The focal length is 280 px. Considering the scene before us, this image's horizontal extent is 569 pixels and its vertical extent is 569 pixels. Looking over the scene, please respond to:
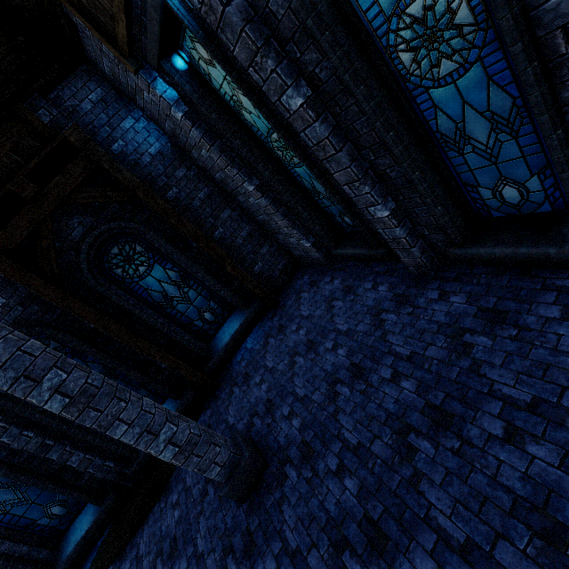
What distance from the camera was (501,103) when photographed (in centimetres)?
267

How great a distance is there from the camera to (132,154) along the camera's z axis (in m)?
6.77

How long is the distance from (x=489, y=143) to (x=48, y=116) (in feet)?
26.3

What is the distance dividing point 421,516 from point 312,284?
5.37 m

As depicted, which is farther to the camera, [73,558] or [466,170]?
[73,558]

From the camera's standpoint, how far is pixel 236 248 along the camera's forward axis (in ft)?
26.6

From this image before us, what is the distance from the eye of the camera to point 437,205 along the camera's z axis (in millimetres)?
3744

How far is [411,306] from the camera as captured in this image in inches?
190

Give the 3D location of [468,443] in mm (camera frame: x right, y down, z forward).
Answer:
(1991, 1713, 3070)

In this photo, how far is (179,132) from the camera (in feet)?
21.1

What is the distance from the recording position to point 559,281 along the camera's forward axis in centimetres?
343

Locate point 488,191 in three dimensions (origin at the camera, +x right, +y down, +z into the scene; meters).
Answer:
(2.51, -1.14, 3.50)

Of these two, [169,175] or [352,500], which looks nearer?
[352,500]

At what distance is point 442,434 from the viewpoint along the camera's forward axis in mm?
3303

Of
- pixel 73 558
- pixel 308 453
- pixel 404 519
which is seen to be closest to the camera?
pixel 404 519

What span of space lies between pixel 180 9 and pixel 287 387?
20.3 feet

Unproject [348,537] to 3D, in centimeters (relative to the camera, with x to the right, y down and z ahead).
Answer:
(75, 296, 332)

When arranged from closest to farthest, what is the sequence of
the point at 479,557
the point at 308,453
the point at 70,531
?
the point at 479,557, the point at 308,453, the point at 70,531

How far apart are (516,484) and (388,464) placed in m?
1.30

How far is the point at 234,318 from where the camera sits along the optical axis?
8.38m

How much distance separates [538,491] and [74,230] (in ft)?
28.1

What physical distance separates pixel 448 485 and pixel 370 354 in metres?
2.07

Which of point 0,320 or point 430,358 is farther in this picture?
point 0,320
